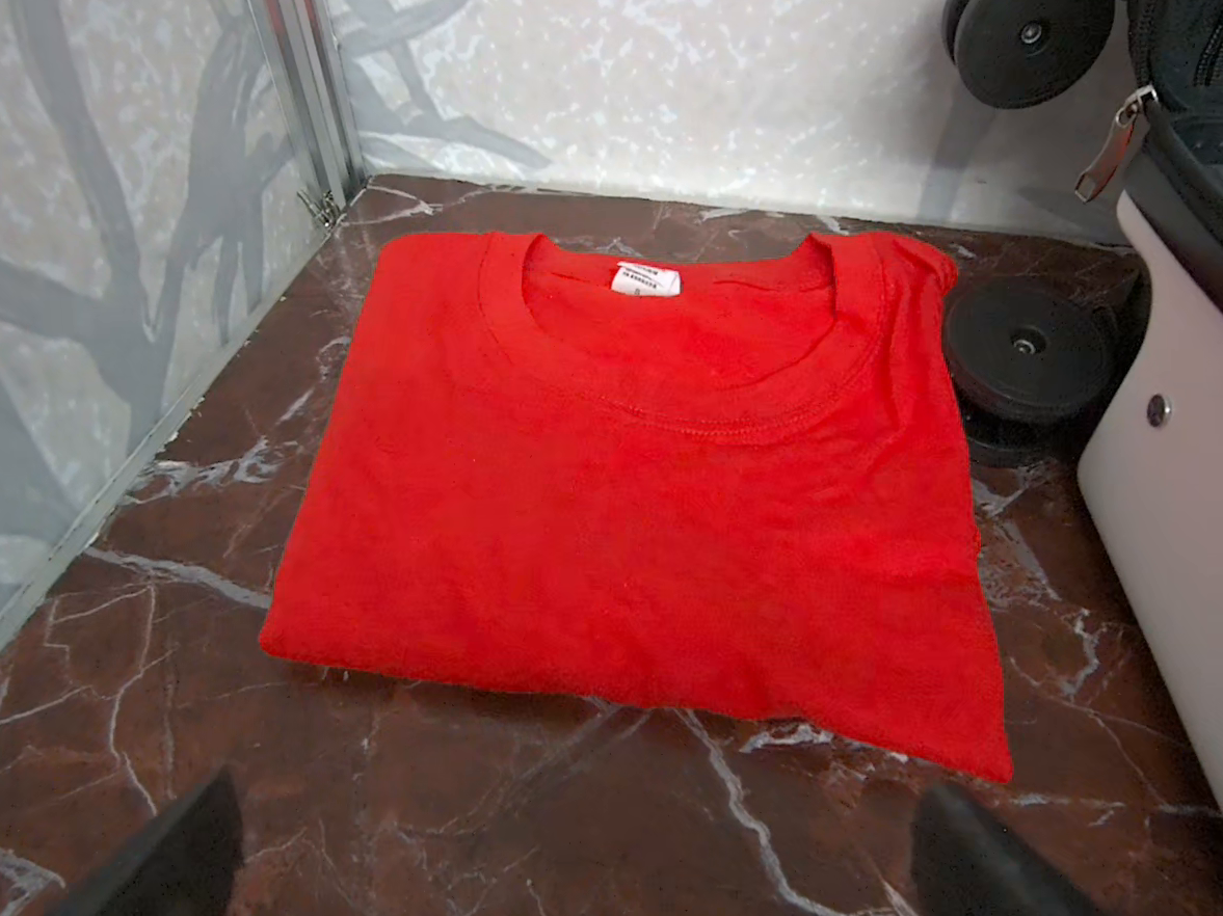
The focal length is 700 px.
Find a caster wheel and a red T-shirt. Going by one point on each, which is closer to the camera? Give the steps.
Caster wheel: at (1036, 17), depth ≈ 29.3 cm
Red T-shirt: at (641, 501), depth ≈ 25.0 cm
Compare the depths: 25.0 < 29.3
Closer: red T-shirt
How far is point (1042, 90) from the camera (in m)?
0.308
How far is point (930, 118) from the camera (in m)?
0.400
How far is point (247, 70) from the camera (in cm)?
41.1
